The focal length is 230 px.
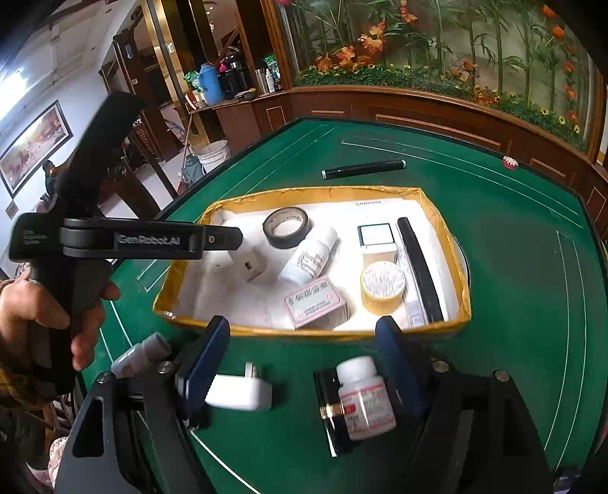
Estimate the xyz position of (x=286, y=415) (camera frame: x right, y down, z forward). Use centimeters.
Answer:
(-1.5, 13.8, 16.7)

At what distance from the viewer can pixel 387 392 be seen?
0.15 meters

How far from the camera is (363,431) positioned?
4.89 inches

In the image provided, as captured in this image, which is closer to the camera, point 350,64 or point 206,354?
point 206,354

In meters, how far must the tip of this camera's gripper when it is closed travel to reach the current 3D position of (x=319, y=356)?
0.09

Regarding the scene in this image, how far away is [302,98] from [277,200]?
49.57 inches

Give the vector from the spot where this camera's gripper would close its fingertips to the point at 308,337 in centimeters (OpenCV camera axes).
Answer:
(0.3, 2.7, 4.5)

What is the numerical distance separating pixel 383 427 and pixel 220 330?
0.13 metres

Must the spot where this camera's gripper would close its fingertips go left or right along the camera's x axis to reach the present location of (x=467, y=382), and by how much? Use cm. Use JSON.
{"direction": "right", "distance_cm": 5.8}

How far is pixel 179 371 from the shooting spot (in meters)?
0.07

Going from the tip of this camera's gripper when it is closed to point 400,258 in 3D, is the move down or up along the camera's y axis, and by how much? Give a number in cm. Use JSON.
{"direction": "up", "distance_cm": 3.4}

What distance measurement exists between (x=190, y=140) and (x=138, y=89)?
171.9cm

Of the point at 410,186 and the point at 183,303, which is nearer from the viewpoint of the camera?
the point at 183,303

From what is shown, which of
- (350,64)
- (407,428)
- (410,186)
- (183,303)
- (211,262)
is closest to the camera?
(407,428)

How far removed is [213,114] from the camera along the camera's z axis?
170.6 centimetres

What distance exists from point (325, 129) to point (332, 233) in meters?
0.42

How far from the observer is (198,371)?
7.0cm

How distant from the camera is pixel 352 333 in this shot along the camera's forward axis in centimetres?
15.9

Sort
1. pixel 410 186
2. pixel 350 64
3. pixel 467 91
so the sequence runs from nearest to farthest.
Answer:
1. pixel 410 186
2. pixel 467 91
3. pixel 350 64

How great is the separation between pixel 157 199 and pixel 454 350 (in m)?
2.74

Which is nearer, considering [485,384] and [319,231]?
[485,384]

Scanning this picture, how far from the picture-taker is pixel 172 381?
2.52 inches

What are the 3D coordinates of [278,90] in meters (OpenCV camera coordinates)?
(-0.163, -1.084, 1.246)

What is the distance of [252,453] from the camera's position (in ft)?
0.48

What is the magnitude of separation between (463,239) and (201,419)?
1.189 feet

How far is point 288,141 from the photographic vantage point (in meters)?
0.52

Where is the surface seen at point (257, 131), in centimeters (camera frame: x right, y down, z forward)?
(-30.7, -83.9, 140.1)
